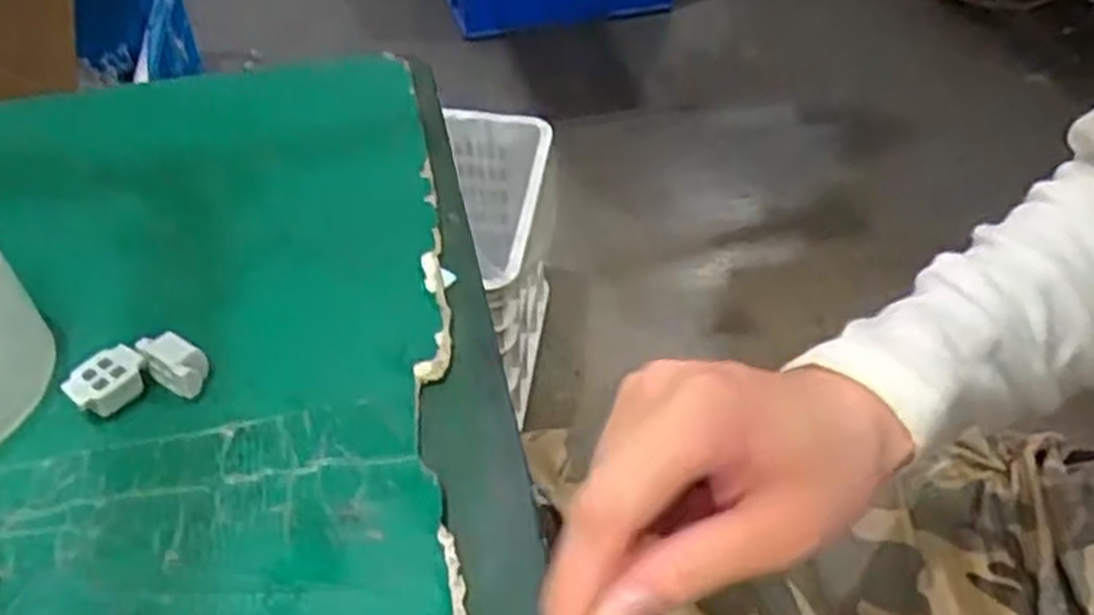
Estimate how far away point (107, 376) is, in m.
0.328
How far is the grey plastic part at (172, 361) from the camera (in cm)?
34.0
